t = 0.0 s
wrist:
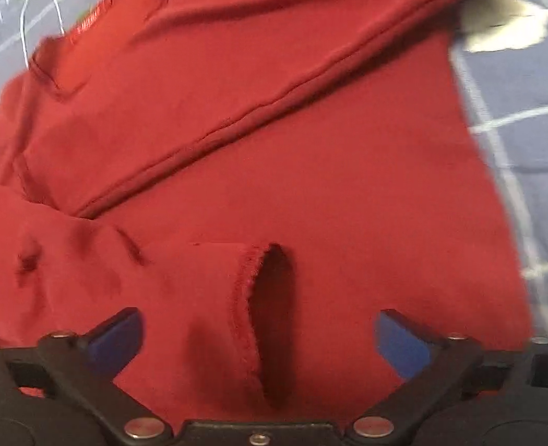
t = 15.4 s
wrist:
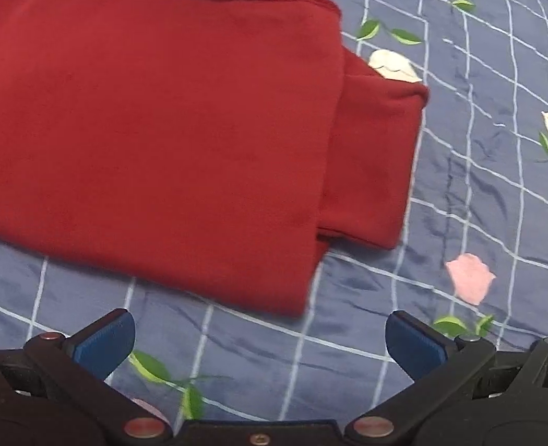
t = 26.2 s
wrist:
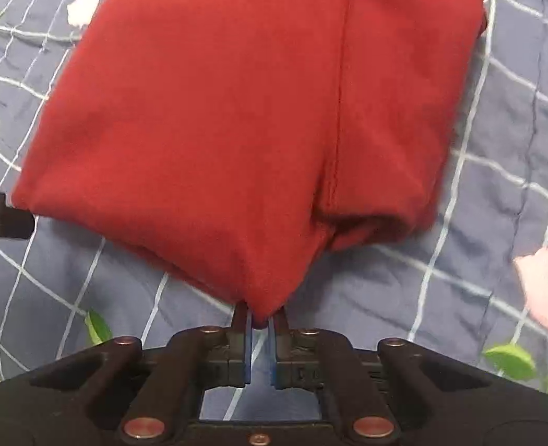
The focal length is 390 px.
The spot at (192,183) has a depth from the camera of eighteen centimetres.
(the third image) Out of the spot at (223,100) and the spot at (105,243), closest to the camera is the spot at (223,100).
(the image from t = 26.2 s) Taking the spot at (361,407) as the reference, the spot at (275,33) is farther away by thirteen centimetres.
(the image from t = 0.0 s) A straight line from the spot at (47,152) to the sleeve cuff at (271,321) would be twenty-two centimetres long.
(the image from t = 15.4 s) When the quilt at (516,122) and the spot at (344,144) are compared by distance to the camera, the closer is the spot at (344,144).
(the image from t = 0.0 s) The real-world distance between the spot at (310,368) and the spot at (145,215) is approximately thirteen centimetres.
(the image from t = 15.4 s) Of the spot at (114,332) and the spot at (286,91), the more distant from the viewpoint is the spot at (286,91).
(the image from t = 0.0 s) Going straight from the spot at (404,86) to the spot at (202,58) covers twelve centimetres.
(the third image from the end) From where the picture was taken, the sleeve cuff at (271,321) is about nineteen centimetres away.
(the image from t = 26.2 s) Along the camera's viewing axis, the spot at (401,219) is seventeen centimetres out.
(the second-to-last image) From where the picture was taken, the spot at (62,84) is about twenty-six centimetres away.
